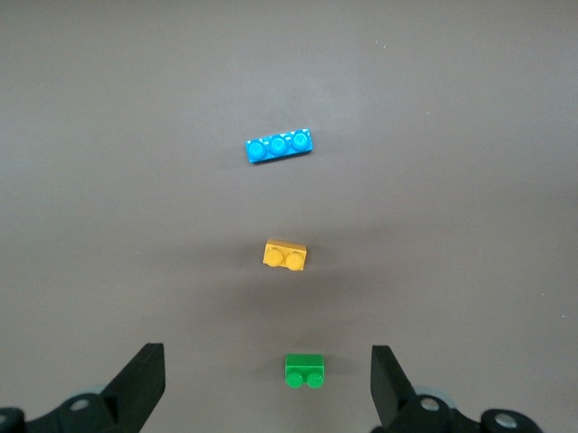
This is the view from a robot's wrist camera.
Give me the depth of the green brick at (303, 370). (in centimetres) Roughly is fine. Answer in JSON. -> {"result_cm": 56}
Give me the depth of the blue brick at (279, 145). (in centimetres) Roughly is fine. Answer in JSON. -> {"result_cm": 50}
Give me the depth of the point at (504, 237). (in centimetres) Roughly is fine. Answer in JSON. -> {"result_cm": 57}
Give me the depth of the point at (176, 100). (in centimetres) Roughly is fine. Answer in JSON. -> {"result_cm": 53}
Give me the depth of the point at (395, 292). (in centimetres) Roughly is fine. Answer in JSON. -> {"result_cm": 58}
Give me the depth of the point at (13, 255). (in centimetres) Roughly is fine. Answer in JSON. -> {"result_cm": 56}
